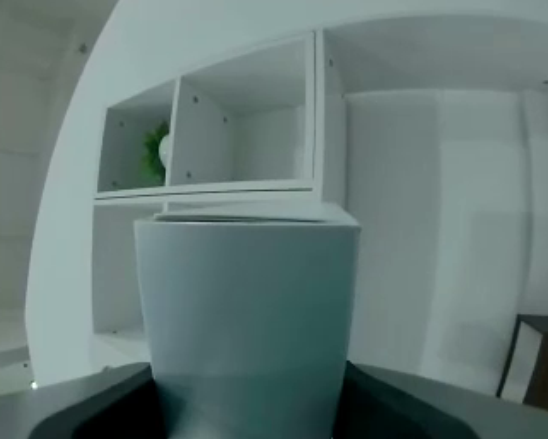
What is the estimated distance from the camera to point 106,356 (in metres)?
0.542

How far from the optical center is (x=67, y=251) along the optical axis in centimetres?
112.4

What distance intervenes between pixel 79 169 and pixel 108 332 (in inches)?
36.47

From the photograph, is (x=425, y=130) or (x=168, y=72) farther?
(x=168, y=72)

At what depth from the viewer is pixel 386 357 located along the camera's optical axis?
519mm

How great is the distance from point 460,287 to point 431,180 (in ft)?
0.762

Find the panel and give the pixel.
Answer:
(248, 315)

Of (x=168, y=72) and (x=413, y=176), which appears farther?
(x=168, y=72)

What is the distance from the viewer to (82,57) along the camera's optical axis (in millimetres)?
3225

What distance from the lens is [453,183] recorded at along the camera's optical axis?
1.615 ft

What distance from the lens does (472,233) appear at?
1.538 ft

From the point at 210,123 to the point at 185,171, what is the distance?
0.506 feet

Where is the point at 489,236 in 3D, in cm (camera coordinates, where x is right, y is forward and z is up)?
(44.2, 45.3, -2.8)

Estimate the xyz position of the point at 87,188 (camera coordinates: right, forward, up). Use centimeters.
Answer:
(-88.4, 105.3, 16.1)

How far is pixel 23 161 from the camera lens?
2552mm

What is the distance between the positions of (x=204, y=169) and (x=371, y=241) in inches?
16.43

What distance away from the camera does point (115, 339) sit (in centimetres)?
59.3

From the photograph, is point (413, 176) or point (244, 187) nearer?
point (244, 187)
